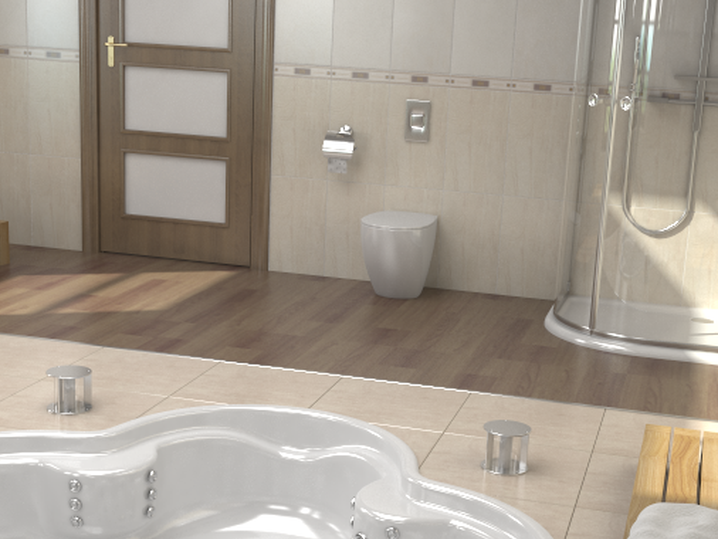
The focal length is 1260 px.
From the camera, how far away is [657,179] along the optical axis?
203 inches

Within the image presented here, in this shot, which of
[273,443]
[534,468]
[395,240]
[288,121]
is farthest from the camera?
[288,121]

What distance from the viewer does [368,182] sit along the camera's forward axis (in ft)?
21.0

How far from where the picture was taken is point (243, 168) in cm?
660

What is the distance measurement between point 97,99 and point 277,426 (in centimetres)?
300

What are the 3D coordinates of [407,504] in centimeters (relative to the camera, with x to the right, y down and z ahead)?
(15, 70, 370)

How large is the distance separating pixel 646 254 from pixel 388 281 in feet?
4.44

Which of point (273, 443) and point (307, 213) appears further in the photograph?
point (307, 213)

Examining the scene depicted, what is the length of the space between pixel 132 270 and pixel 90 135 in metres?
0.80

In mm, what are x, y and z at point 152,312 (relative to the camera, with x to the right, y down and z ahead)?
(-921, 195, 5652)

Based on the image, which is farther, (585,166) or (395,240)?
(395,240)

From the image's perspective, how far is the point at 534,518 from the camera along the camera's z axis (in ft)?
11.5

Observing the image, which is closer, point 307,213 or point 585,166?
point 585,166

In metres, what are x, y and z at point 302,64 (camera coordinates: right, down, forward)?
(-0.28, -1.02, 6.39)

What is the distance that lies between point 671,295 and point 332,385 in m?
1.54

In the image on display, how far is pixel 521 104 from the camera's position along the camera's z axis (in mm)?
6128

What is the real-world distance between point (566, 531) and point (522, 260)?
2943mm

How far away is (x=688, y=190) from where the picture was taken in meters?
5.14

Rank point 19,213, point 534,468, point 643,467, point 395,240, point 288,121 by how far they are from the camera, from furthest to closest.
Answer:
point 19,213 → point 288,121 → point 395,240 → point 534,468 → point 643,467

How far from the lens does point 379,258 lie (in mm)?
5987

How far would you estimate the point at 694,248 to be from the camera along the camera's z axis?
17.0ft

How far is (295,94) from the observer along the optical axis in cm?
643

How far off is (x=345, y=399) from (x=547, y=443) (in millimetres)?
782
